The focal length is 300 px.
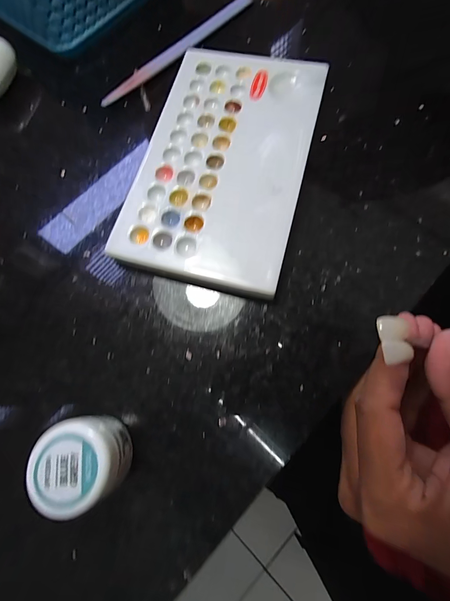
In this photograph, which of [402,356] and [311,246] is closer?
[402,356]

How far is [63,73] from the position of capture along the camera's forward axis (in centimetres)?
22.7

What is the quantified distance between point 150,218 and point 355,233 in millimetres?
113

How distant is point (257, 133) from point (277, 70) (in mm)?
52

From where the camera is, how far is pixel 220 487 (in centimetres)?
13.2

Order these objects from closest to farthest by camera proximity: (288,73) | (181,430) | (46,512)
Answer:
(46,512), (181,430), (288,73)

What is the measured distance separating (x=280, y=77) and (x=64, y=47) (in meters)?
0.157

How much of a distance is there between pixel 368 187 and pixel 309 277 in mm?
66

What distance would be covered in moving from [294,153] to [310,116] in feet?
0.087

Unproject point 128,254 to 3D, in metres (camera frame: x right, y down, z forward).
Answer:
(-0.051, -0.024, 0.156)

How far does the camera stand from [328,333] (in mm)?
149

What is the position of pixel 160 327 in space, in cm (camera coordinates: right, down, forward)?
(-3.4, 1.4, 15.6)

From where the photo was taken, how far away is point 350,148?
0.587 feet

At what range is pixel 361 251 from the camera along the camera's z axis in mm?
160

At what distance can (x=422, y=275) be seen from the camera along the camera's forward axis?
0.153m

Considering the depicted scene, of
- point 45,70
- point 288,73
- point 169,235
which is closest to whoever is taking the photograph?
point 169,235

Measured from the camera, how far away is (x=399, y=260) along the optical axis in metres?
0.157

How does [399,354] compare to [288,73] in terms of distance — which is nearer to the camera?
[399,354]

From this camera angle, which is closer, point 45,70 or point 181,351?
point 181,351

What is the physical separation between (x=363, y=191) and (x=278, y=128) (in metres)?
0.061

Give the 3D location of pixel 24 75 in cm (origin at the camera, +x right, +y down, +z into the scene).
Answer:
(-15.1, -16.9, 22.2)

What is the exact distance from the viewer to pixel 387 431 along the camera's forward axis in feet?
0.408

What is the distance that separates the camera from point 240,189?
6.49 inches
